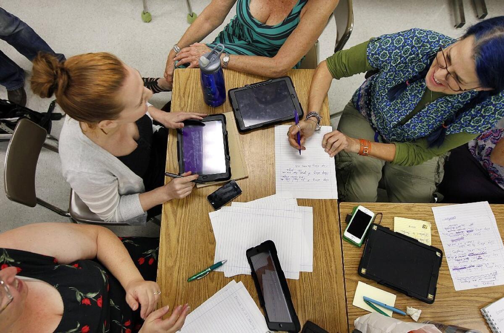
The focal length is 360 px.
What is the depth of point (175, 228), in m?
1.133
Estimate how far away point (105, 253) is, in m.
1.168
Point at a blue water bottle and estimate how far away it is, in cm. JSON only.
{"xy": [212, 77], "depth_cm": 115.4}
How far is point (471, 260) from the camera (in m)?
1.111
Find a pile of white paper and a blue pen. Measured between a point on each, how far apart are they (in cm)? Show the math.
Pile of white paper: at (263, 229), depth: about 113.2 cm
Blue pen: at (297, 122), depth: about 122.5 cm
Difference in the image plane: about 37.3 cm
Depth difference = 122.5 - 113.2 = 9.3 cm
Total distance = sqrt(difference in the image plane^2 + depth difference^2) = sqrt(37.3^2 + 9.3^2) = 38.4 cm
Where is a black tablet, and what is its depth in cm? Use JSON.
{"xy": [400, 262], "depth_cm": 109.9}
